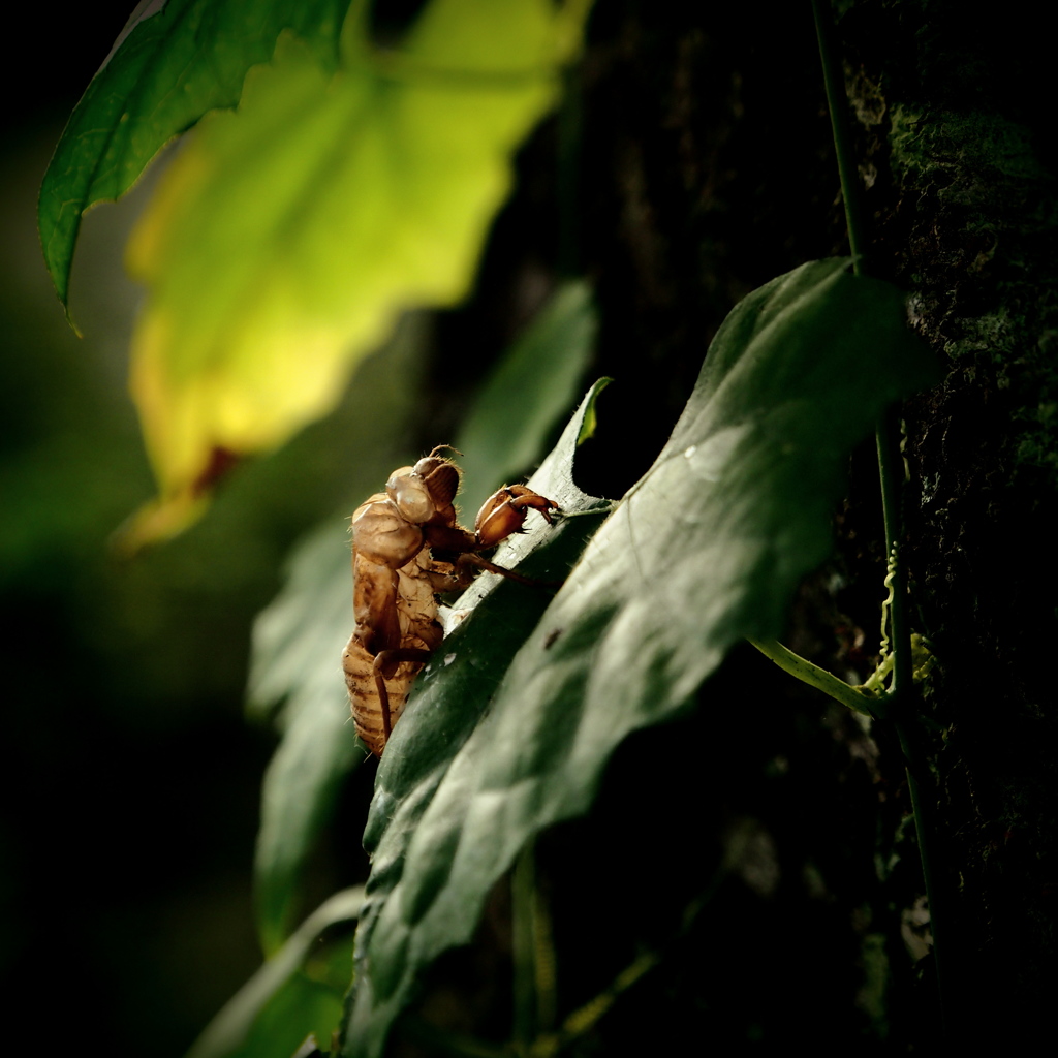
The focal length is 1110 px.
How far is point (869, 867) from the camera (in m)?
0.122
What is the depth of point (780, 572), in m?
0.071
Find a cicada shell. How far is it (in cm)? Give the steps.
Location: (413, 581)
Endpoints: (356, 734), (458, 471)
Size in pixels = √((458 − 356)² + (734 − 471)²) = 282 px
Physical size ≈ 3.1 cm
Distance from the camera = focal length × physical size ÷ size in pixels = 1110 × 3.1 ÷ 282 = 12.2 cm
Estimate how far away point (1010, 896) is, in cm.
9.7
